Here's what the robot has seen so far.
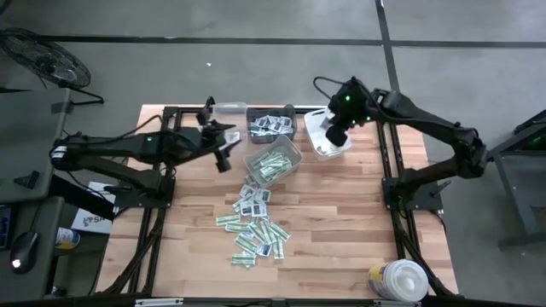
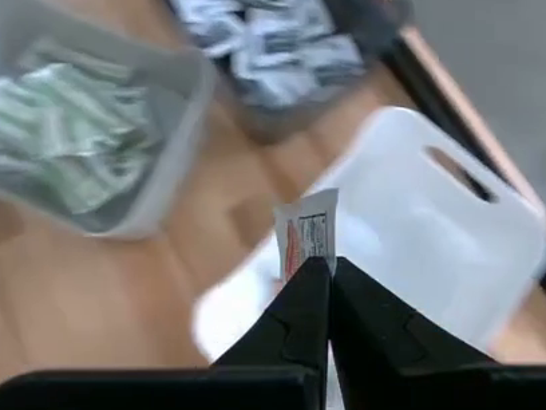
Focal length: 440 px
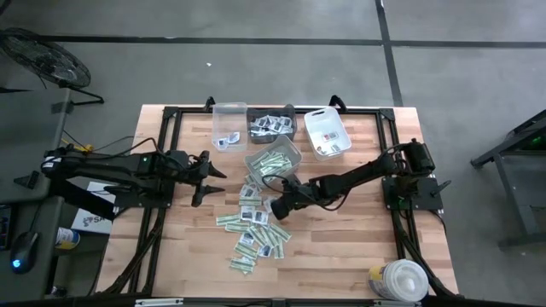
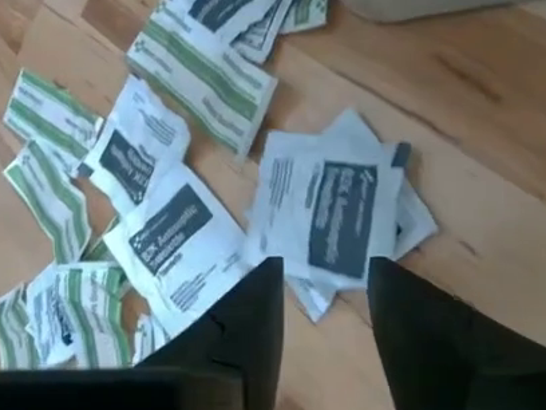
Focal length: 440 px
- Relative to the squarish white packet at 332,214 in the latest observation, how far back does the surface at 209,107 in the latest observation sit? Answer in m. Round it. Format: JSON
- {"estimate_m": 0.03}
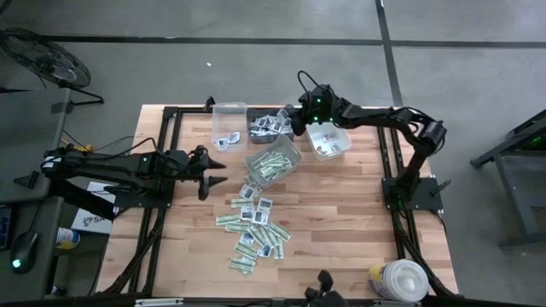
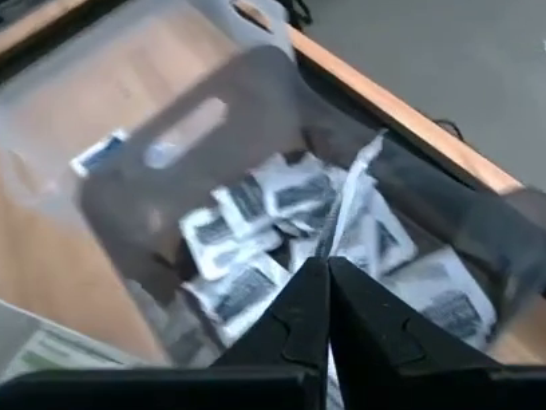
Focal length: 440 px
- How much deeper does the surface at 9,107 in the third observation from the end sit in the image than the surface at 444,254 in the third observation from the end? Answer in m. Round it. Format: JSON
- {"estimate_m": 0.13}
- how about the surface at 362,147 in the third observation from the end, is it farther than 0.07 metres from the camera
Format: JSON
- {"estimate": true}
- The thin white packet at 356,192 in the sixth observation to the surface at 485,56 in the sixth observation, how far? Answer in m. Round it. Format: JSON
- {"estimate_m": 1.37}
